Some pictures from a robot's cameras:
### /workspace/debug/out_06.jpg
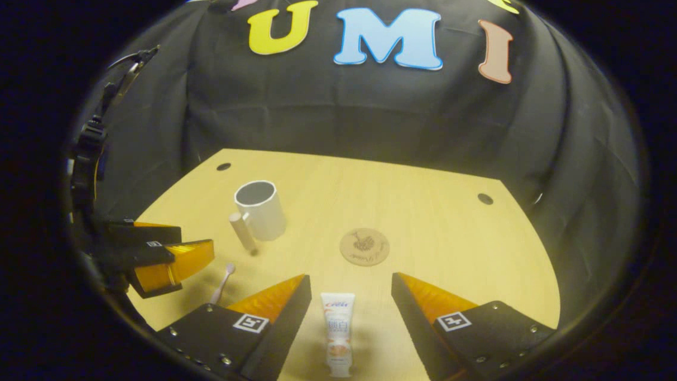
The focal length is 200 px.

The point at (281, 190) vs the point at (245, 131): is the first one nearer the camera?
yes
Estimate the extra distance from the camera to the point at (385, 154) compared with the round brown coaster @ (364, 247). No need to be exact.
33 cm
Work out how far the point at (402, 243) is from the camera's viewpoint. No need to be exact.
34 cm
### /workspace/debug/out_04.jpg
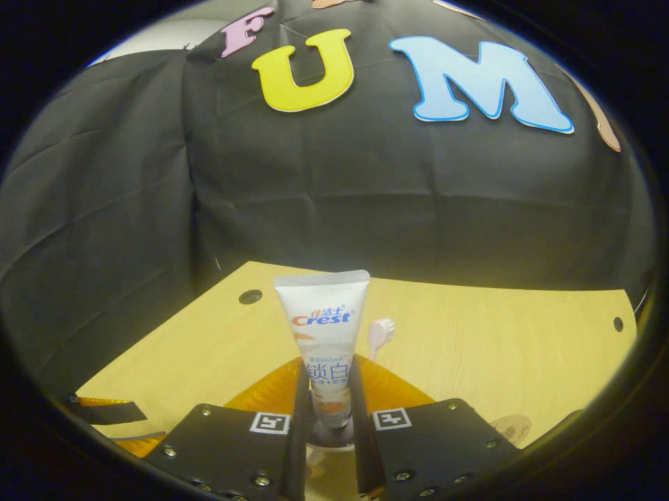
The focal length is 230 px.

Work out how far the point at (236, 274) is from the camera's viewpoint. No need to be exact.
58 cm
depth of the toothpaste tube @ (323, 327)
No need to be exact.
10 cm
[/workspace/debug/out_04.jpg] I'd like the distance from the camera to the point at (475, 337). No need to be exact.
27 cm
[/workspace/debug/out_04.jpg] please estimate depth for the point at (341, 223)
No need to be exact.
56 cm
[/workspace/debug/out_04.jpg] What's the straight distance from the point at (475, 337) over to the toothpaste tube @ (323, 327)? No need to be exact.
30 cm
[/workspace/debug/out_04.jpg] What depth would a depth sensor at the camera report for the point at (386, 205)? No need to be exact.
49 cm
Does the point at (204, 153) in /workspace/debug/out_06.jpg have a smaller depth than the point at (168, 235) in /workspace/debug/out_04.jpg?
no
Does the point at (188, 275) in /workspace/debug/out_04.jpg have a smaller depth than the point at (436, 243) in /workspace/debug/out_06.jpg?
no
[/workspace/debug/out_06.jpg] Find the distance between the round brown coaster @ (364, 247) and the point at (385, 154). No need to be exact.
44 cm
